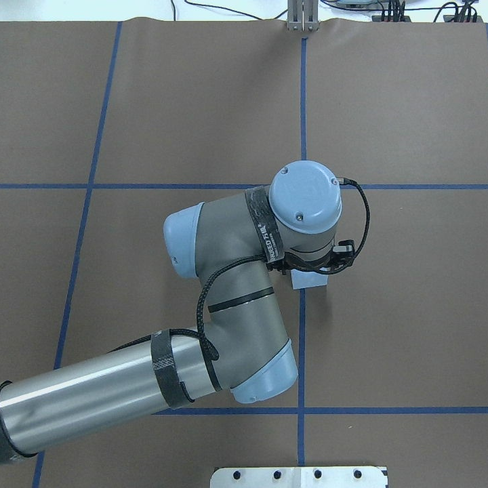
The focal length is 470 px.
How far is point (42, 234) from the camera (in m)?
0.86
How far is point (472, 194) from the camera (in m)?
0.90
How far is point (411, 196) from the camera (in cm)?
89.4
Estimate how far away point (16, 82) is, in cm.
97.6
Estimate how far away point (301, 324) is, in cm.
80.7
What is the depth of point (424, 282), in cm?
83.3
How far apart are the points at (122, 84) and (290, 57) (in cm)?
35.3
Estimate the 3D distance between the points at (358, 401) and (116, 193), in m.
0.58
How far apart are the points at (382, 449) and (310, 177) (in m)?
0.47
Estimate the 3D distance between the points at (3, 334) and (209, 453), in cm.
39.9
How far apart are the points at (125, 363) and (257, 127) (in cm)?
58.7
